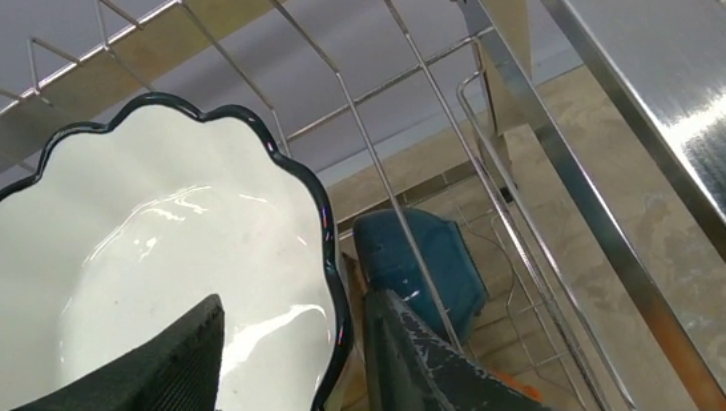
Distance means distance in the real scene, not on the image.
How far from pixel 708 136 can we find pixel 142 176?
147 millimetres

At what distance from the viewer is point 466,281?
0.389 m

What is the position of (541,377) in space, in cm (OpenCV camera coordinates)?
(14.2, 13.8, 46.5)

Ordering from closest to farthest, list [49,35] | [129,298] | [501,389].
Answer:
[501,389] → [129,298] → [49,35]

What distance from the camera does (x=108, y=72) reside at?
8.77 inches

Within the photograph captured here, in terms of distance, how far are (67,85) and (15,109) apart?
2.4 centimetres

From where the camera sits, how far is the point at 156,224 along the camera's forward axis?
0.174 m

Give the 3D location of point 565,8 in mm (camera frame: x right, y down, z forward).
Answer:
(37, -36, 105)

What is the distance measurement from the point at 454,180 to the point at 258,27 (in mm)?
201

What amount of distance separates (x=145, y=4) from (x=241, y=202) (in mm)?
284

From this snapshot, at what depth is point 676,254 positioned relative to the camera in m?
0.466

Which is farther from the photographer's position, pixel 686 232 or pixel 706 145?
pixel 686 232

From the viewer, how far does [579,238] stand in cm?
49.3

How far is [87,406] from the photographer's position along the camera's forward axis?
0.074 metres

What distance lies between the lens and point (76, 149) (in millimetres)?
172

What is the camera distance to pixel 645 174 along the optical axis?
0.492 meters

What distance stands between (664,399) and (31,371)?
0.432 metres

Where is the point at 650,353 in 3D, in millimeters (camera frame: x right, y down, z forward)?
(221, 114, 449)

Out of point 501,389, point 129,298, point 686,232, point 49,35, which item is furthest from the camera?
point 686,232

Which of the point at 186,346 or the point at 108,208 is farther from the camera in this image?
the point at 108,208

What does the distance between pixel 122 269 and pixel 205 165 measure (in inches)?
1.80

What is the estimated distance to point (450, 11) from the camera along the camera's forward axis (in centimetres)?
47.7
